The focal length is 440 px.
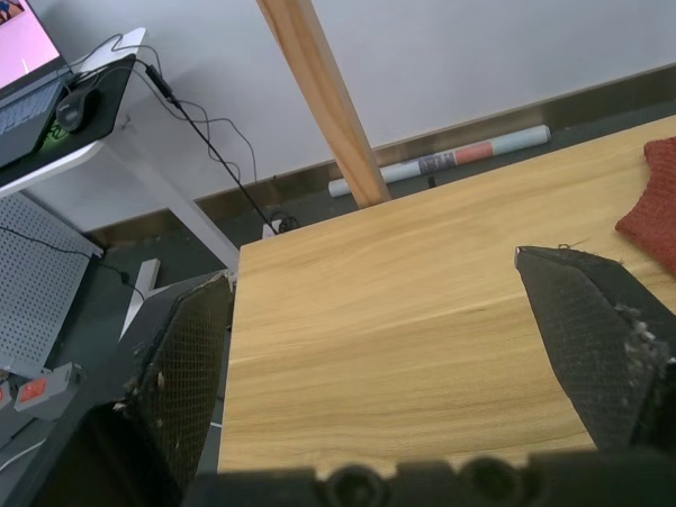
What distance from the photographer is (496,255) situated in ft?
1.01

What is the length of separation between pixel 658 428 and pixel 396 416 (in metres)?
0.22

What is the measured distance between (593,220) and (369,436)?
8.00 inches

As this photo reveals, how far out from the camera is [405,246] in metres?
0.34

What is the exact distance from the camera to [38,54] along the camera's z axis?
35.58 inches

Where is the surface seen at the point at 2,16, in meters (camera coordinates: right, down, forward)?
(-0.671, -0.475, 0.880)

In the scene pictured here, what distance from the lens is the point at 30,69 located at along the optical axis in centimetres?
92.0

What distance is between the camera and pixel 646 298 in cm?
7.1

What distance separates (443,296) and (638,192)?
0.480 feet

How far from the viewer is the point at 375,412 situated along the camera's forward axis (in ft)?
0.92

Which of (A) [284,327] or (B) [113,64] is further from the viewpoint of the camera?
(B) [113,64]

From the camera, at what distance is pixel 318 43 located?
0.958 ft

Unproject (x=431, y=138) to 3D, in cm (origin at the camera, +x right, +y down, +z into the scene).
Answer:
(25.5, -31.2, 119.7)

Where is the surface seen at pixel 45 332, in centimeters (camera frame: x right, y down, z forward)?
(-90.2, 24.3, 136.1)

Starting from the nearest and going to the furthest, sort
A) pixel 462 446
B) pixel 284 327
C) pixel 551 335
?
pixel 551 335 → pixel 462 446 → pixel 284 327

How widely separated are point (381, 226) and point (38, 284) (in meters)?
1.39

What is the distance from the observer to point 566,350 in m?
0.09

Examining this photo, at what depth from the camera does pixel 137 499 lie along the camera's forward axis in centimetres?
8.1

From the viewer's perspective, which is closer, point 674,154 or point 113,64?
point 674,154

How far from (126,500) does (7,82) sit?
1.16 meters

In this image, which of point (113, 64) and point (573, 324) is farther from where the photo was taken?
point (113, 64)

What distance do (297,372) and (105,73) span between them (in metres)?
0.82

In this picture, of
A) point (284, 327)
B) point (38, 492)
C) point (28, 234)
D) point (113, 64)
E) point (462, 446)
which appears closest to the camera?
point (38, 492)
